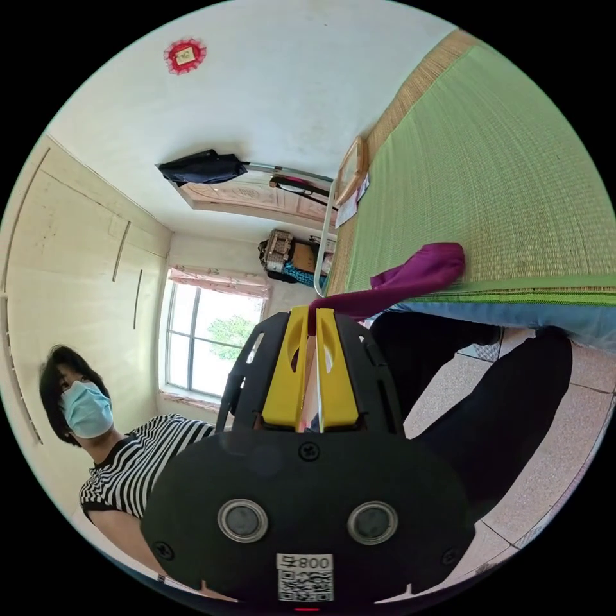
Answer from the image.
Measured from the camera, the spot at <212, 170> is 1.13 meters away.
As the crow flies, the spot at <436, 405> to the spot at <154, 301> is 4.78 meters.
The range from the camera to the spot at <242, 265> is 3.43 meters.
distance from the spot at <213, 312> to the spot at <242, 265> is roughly 1.21 meters
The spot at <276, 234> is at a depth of 2.67 meters.
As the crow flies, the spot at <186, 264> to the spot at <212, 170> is 2.79 meters.
